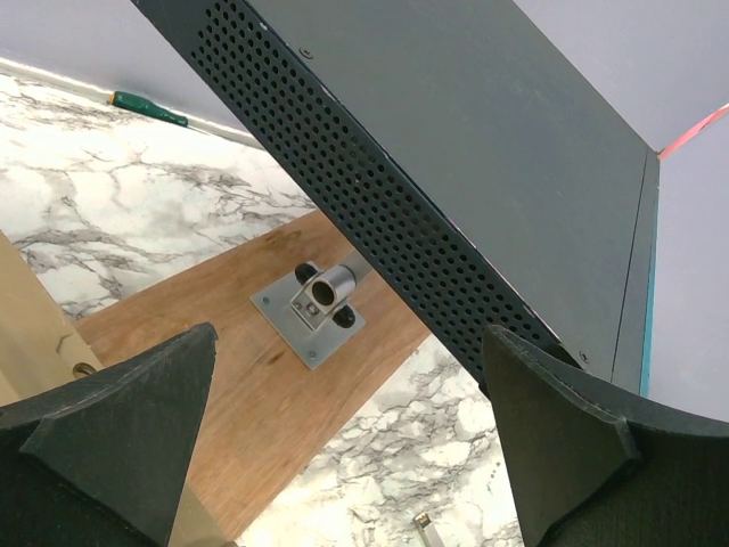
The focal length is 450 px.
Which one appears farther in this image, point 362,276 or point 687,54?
point 687,54

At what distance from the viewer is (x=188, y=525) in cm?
18.9

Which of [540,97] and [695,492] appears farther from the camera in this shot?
[540,97]

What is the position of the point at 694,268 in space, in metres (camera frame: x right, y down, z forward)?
(0.554, -0.018, 0.751)

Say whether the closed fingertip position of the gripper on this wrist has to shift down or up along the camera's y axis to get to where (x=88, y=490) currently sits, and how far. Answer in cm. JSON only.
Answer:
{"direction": "down", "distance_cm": 2.0}

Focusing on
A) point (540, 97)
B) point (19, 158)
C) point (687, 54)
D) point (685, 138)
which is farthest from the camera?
point (685, 138)

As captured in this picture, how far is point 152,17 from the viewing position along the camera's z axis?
193 millimetres

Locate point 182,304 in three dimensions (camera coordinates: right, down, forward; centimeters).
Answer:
(-17.7, 2.5, 42.5)

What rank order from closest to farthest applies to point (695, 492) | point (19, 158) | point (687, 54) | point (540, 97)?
1. point (695, 492)
2. point (540, 97)
3. point (19, 158)
4. point (687, 54)

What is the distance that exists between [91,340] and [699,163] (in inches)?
36.88

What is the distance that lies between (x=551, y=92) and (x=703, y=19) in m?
0.45

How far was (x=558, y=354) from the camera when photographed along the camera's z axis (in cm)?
16.4

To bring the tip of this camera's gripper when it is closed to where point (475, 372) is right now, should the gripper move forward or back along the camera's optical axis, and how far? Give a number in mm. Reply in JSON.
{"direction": "forward", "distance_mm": 39}

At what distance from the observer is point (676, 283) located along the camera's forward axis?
772mm

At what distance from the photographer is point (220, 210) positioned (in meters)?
0.53

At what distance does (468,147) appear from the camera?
0.21 meters

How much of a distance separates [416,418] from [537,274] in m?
0.37

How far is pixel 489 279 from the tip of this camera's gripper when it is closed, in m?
0.06

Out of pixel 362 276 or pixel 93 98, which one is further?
pixel 93 98

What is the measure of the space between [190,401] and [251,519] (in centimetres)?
28.3

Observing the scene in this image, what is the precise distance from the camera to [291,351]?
1.505 feet

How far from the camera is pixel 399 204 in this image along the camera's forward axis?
6.77 inches

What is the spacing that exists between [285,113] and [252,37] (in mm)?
30

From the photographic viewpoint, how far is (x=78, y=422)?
7.9cm

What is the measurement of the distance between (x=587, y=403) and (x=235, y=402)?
367mm

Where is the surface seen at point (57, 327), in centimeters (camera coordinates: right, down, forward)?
(-14.4, 2.3, 20.5)

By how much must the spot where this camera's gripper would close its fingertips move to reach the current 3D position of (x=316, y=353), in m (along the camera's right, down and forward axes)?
(-0.048, 0.060, 0.320)
